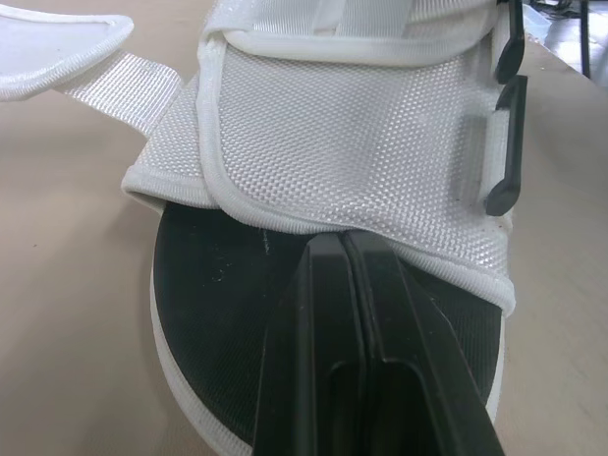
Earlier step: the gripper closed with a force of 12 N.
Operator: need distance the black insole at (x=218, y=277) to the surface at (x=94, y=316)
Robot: Best guess: 4.1 centimetres.
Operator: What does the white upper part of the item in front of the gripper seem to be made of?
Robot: Woven mesh fabric
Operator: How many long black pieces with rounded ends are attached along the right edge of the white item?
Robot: Two
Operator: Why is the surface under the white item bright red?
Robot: The surface isn't bright red; it is a tan or light brown colour.
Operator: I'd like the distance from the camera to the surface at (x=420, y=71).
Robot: Its depth is about 11.2 centimetres.
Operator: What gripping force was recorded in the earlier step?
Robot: The recorded gripping force was 12 N.
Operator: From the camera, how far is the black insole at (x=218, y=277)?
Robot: Around 10.0 centimetres.
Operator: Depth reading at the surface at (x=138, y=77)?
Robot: Its depth is about 13.2 centimetres.
